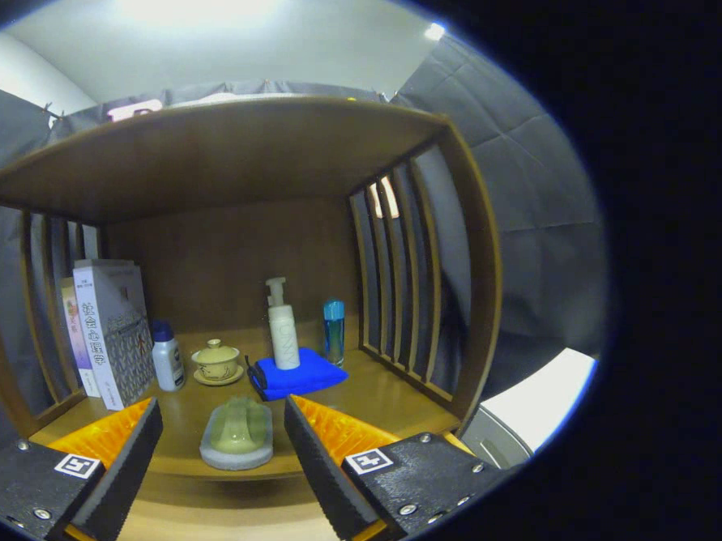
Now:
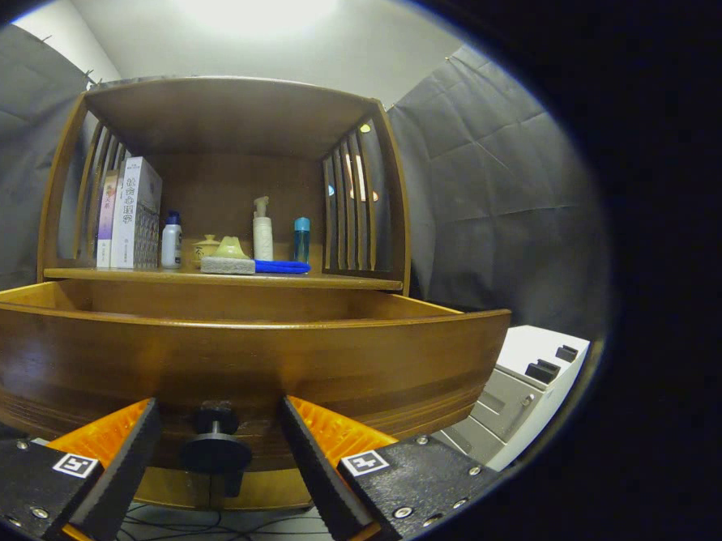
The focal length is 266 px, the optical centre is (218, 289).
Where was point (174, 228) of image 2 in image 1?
[166, 347]
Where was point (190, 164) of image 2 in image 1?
[173, 229]
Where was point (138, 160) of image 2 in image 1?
[88, 273]
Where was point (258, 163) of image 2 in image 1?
[263, 213]
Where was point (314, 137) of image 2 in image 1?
[337, 174]
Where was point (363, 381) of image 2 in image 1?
out of view
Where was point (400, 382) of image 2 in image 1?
out of view
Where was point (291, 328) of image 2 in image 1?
out of view
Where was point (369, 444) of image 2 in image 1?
on the gripper
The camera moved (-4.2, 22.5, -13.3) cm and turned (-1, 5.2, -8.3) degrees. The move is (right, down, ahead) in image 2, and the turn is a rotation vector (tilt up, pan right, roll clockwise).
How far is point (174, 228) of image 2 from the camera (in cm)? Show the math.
Same point in image 1: (166, 347)
Lens distortion: too large to triangulate
Depth ≈ 52.8 cm
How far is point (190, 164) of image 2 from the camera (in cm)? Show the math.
Same point in image 1: (173, 229)
Lens distortion: too large to triangulate
Depth ≈ 64.5 cm
